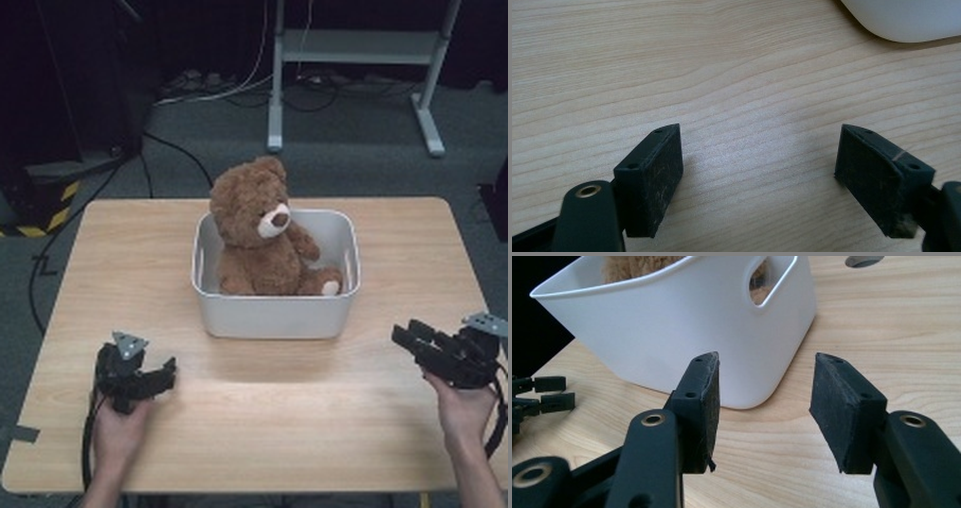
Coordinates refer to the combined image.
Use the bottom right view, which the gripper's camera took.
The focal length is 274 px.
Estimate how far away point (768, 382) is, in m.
0.24
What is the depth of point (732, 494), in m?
0.21
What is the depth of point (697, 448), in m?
0.08
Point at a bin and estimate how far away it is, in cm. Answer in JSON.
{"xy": [668, 334], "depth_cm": 19.6}
